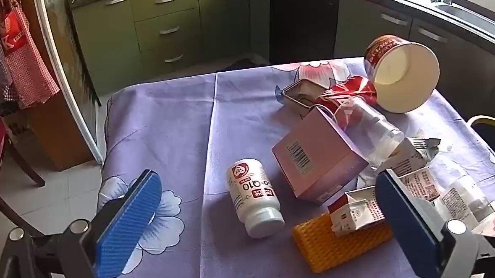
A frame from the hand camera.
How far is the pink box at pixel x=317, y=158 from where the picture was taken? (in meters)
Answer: 0.263m or so.
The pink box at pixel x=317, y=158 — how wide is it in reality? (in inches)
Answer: It's about 3.1in across.
